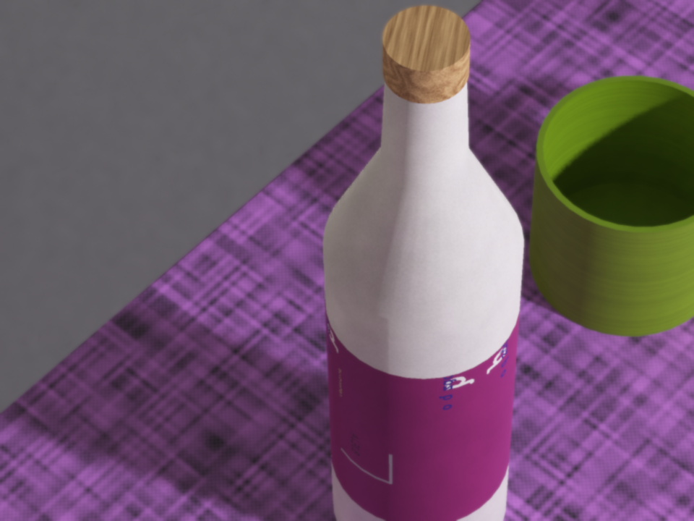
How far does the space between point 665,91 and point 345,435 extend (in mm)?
240

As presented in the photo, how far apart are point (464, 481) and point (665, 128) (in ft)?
0.742

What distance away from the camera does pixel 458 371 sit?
0.940m

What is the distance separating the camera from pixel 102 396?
3.667 feet

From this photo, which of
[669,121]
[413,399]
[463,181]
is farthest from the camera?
[669,121]

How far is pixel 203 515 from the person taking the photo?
1.079 m

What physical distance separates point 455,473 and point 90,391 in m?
0.202

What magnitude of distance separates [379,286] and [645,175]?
0.301 m

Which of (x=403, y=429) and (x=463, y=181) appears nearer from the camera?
(x=463, y=181)

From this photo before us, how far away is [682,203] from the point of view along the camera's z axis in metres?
1.173

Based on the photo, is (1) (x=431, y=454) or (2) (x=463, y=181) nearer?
(2) (x=463, y=181)

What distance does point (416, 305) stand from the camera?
0.907 m

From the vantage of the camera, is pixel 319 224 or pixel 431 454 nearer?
pixel 431 454

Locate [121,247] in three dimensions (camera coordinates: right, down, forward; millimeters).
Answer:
(-205, -12, 2247)

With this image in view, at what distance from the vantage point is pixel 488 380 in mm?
957

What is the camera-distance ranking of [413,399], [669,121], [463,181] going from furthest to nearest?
1. [669,121]
2. [413,399]
3. [463,181]

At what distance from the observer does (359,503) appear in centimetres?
103.3

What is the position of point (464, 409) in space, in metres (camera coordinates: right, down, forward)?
(0.046, 0.058, 0.963)

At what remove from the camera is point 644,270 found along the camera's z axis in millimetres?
1092

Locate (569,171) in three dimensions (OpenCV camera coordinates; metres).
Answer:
(0.105, -0.042, 1.161)

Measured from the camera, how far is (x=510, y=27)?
1.247 metres

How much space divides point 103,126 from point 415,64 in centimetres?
152.1

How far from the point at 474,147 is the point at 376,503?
242 millimetres
